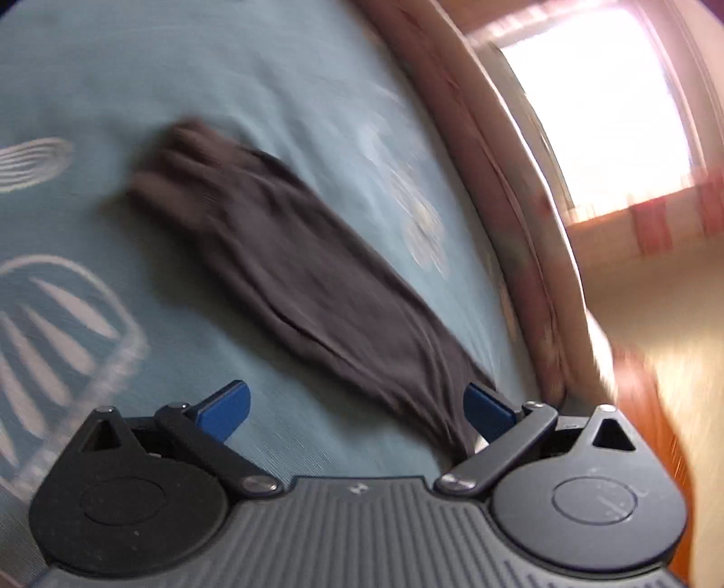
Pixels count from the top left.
Comparing the dark sleeve at x=316, y=290 and the spot at pixel x=438, y=64, the smaller distance from the camera belongs to the dark sleeve at x=316, y=290.
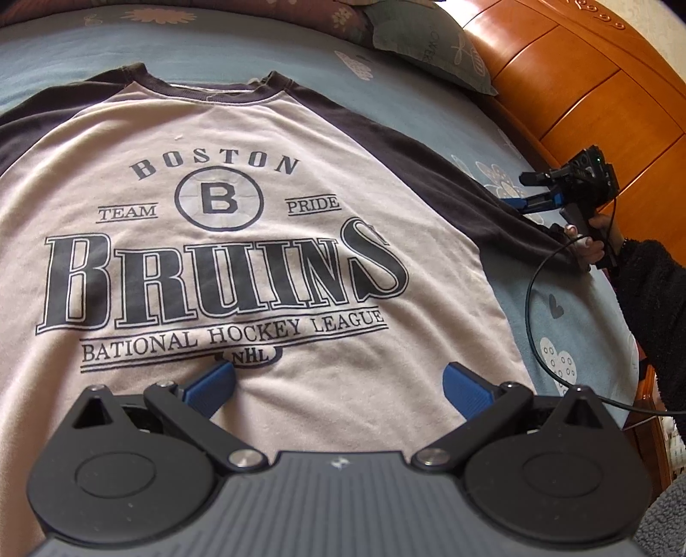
Comparing the pillow at x=428, y=47 and the spot at pixel x=108, y=194, the smaller distance from the camera belongs to the spot at pixel x=108, y=194.
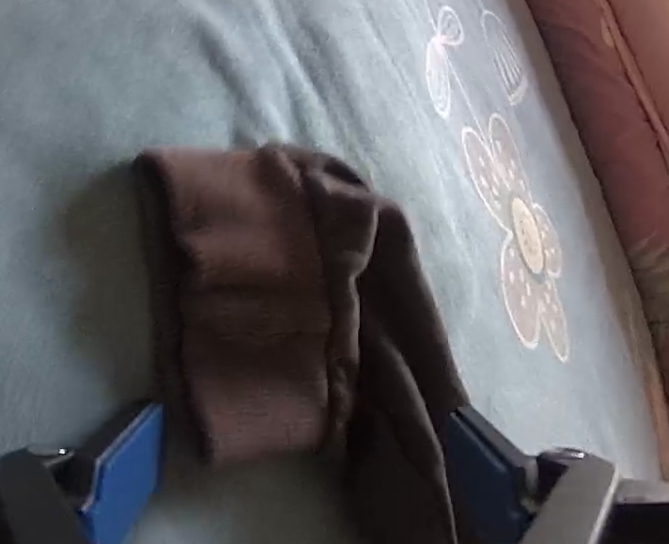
Comparing the dark sleeve cuff at x=256, y=318 and the spot at pixel x=653, y=194, the smaller distance from the camera belongs to the dark sleeve cuff at x=256, y=318.
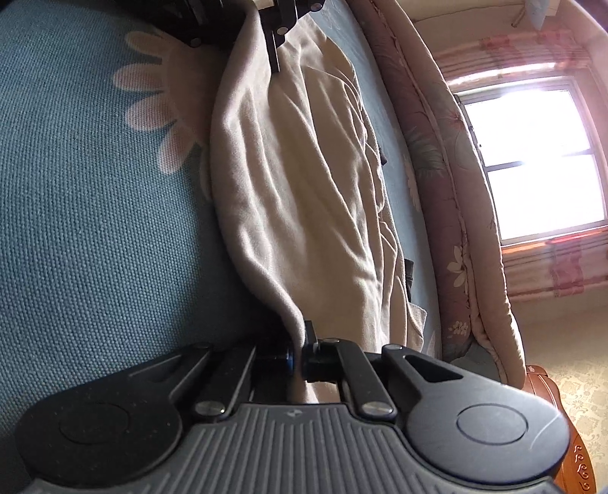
Comparing the garment at x=304, y=171 and the quilt at x=448, y=171, the smaller distance from the camera belongs to the garment.
